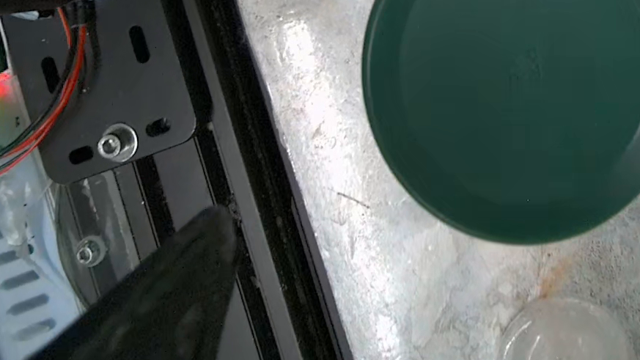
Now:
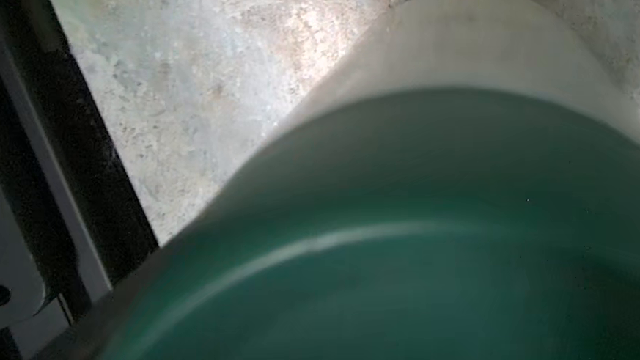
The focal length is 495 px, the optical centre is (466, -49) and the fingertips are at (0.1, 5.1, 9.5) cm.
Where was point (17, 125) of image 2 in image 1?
[182, 9]
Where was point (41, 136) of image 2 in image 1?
[196, 19]
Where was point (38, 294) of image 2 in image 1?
[189, 126]
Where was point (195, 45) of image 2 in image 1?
out of view
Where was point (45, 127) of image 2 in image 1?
[200, 13]
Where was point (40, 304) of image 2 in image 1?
[188, 136]
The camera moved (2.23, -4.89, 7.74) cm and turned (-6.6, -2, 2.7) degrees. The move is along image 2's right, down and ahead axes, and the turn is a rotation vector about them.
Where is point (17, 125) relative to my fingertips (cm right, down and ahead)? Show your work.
Match in image 1: (182, 9)
Lens distortion: small
Corrected for the turn = (182, 9) rotated by (6.6, 2, -2.7) degrees = (208, -36)
Parallax in x = 208 - 17 = 191 px
Pixels from centre = 208 - 466 = -258 px
Depth = (focal length × move right - pixels from centre × move ahead) / parallax = (495 × 2.23 - (-258) × 7.74) / 191 = (1103.85 - (-1996.92)) / 191 = 3100.77 / 191 = 16.2 cm
Right of the camera ≈ -14.8 cm
Down from the camera ≈ 5.3 cm
From the fingertips = (right, down, depth) - fingertips = (-14.8, 5.3, 16.2) - (0.1, 5.1, 9.5) = (-14.9, 0.2, 6.7) cm
Between the fingers? no
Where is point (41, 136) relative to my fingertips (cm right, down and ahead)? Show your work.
Match in image 1: (196, 19)
Lens distortion: small
Corrected for the turn = (196, 19) rotated by (6.6, 2, -2.7) degrees = (223, -27)
Parallax in x = 223 - 41 = 182 px
Pixels from centre = 223 - 466 = -243 px
Depth = (focal length × move right - pixels from centre × move ahead) / parallax = (495 × 2.23 - (-243) × 7.74) / 182 = (1103.85 - (-1880.82)) / 182 = 2984.67 / 182 = 16.4 cm
Right of the camera ≈ -14.2 cm
Down from the camera ≈ 5.7 cm
From the fingertips = (right, down, depth) - fingertips = (-14.2, 5.7, 16.4) - (0.1, 5.1, 9.5) = (-14.3, 0.6, 6.9) cm
Between the fingers? no
